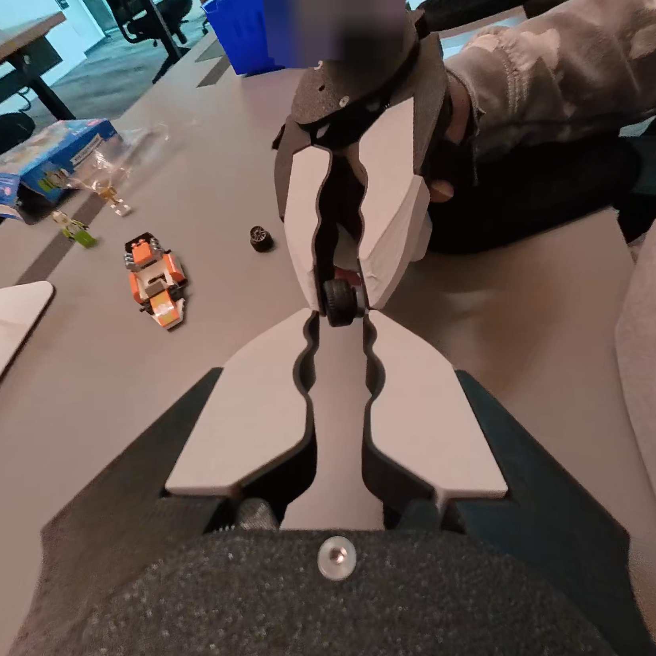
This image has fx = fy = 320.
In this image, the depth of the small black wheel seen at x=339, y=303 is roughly 13.4 centimeters.
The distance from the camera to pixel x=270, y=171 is 40.2 centimeters.
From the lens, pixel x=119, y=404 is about 25.9 centimeters away.
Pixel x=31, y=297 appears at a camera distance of 36.8 centimeters.
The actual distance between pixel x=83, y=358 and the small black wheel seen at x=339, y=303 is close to 28.1 centimeters.
